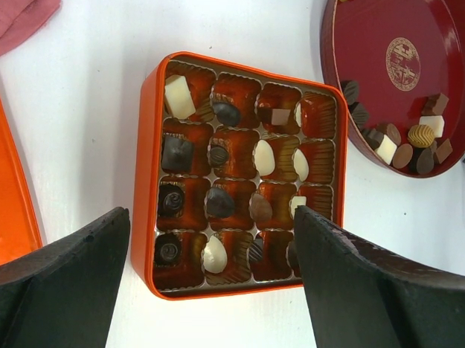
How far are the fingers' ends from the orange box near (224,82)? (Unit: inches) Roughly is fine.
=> 6 in
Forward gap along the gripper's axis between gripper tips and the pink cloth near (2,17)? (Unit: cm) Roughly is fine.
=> 15 cm
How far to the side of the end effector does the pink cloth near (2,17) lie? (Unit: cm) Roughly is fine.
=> left by 15 cm
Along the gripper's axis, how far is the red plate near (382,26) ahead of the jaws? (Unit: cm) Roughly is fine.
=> 32 cm
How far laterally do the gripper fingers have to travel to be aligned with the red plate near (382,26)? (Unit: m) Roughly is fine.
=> right by 0.22 m
